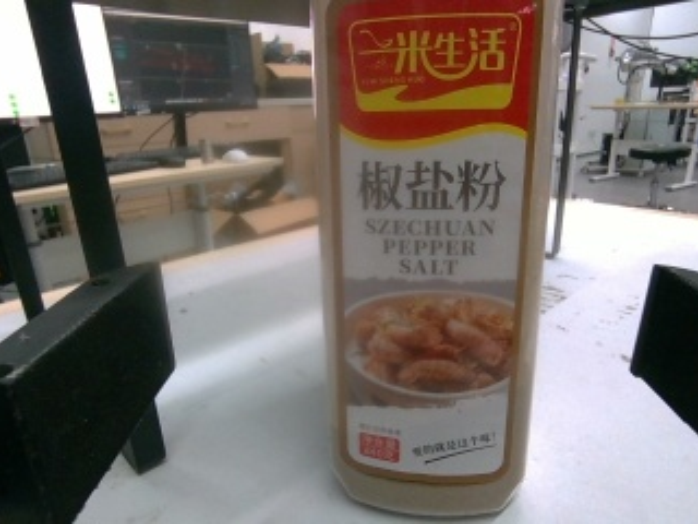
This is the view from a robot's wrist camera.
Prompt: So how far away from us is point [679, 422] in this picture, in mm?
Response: About 207 millimetres

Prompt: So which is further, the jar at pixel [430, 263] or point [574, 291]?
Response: Point [574, 291]

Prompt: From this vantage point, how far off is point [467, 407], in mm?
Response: About 149 millimetres

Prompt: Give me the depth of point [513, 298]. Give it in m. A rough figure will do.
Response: About 0.14 metres

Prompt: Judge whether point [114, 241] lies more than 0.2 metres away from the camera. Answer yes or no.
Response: No

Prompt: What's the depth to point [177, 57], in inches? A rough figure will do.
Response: About 65 inches

